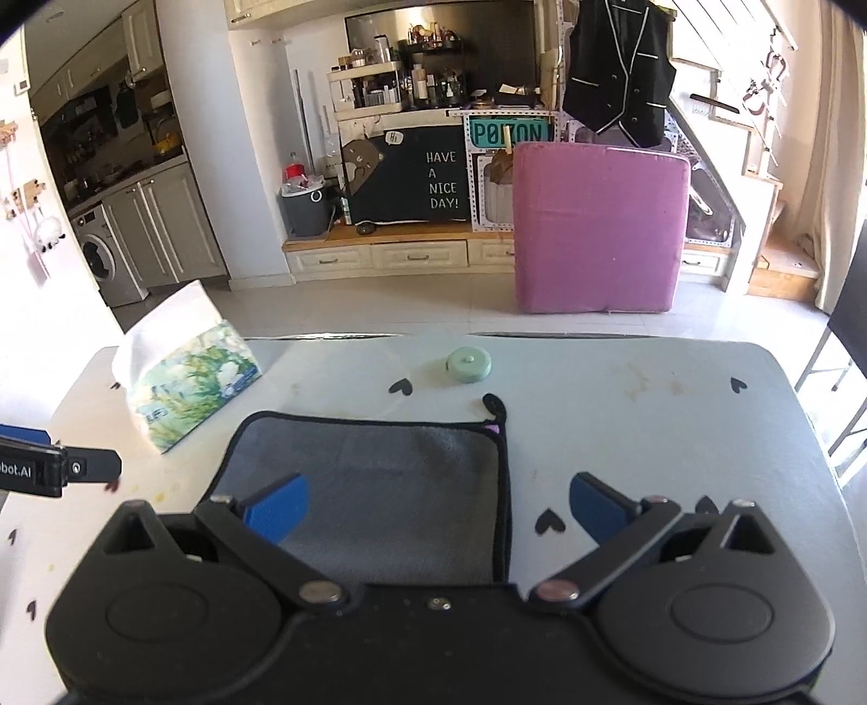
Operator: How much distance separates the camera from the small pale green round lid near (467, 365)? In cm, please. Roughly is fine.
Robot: The small pale green round lid near (467, 365) sits about 47 centimeters away.
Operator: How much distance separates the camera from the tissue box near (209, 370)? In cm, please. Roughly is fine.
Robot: The tissue box near (209, 370) sits about 43 centimeters away.
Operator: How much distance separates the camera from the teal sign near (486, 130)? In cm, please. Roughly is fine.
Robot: The teal sign near (486, 130) sits about 149 centimeters away.
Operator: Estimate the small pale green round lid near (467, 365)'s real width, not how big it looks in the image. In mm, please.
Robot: 52 millimeters or so.
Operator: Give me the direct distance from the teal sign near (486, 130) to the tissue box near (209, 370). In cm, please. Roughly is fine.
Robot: Roughly 155 centimeters in a straight line.
